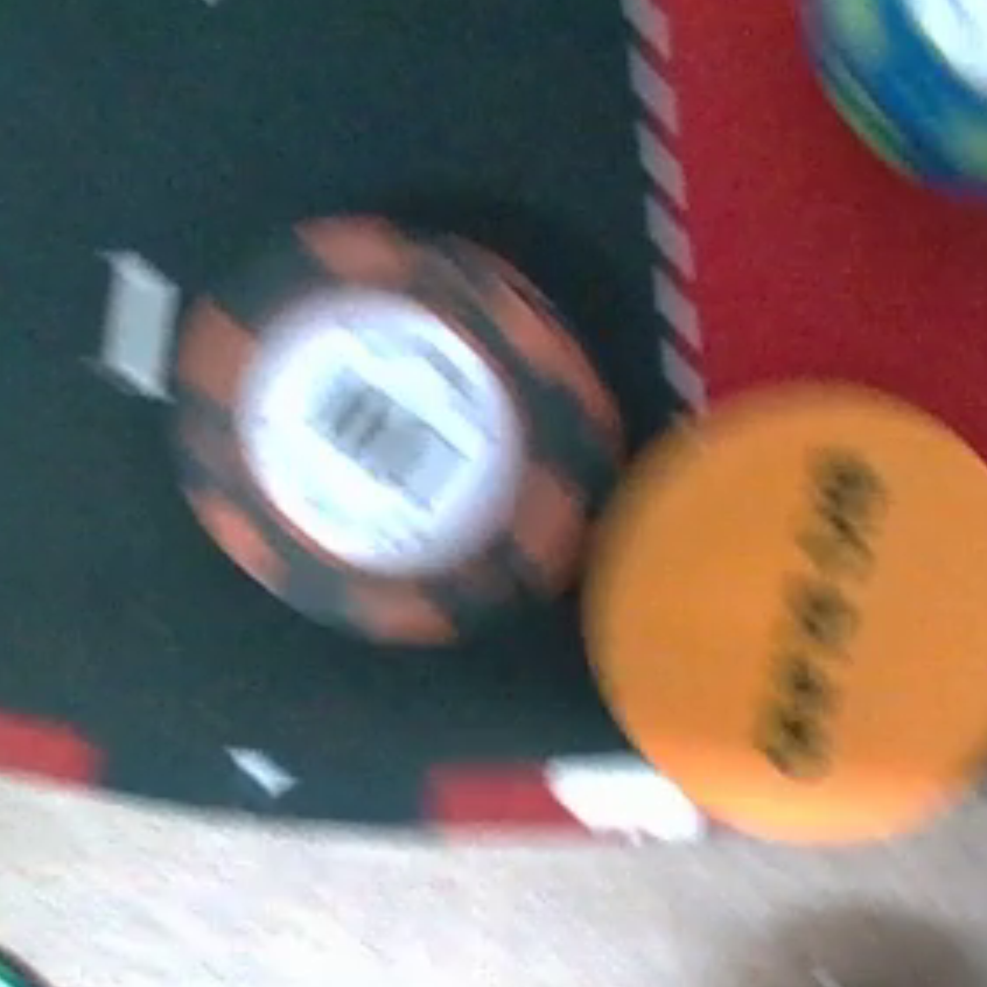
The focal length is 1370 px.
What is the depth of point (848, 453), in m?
0.147
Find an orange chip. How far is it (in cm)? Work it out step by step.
Location: (817, 579)
Edges: (664, 438), (968, 785)
Size in the image = √((968 − 664)² + (785 − 438)²) = 461 px
Real size ≈ 5.2 cm
Depth = focal length × real size ÷ size in the image = 1370 × 5.2 ÷ 461 = 15.5 cm
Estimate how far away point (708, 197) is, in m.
0.147
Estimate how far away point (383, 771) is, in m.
0.159
